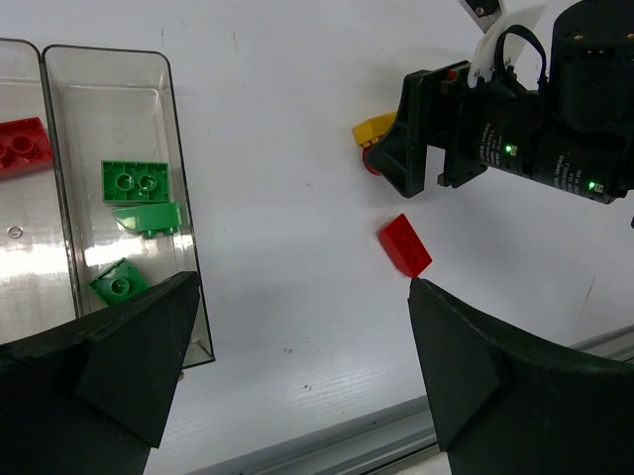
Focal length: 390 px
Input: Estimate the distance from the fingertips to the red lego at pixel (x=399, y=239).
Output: About 26.9 cm.
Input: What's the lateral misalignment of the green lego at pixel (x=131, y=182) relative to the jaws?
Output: Left 14.0 cm.
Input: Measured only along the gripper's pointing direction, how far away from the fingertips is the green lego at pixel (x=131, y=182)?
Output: About 14.3 cm.
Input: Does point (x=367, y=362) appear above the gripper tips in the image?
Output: No.
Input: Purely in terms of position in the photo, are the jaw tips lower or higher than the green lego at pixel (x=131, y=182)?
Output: Lower.
